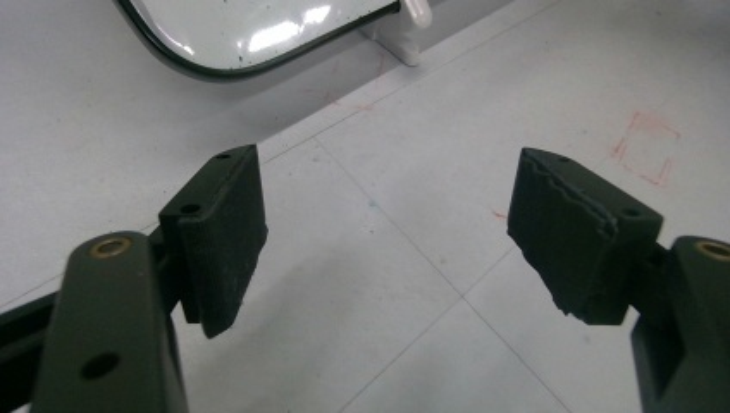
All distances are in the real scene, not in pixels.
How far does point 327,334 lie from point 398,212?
0.056 metres

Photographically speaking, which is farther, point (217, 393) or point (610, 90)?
point (610, 90)

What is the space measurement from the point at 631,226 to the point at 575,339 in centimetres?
8.3

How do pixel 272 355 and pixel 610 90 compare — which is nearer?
pixel 272 355

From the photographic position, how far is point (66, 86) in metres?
0.169

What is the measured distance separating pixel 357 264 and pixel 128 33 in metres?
0.169

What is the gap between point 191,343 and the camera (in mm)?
120

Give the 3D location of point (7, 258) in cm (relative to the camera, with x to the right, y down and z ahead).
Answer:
(-12.2, 1.8, 12.7)

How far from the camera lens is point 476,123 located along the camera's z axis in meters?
0.184

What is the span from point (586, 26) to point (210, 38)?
0.228 m

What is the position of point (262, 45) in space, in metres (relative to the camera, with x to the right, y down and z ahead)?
(-0.040, -0.062, 0.144)

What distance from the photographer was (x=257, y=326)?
0.125 m

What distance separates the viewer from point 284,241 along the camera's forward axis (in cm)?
14.1

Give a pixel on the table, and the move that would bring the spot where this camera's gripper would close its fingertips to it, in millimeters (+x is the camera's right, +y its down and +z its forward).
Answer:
(414, 284), offset (13, 34, 31)

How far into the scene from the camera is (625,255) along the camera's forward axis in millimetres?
72

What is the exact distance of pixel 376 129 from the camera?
6.87 inches

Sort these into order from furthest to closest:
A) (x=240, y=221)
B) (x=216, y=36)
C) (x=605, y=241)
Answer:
(x=216, y=36) → (x=240, y=221) → (x=605, y=241)

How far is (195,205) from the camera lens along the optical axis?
3.09 inches
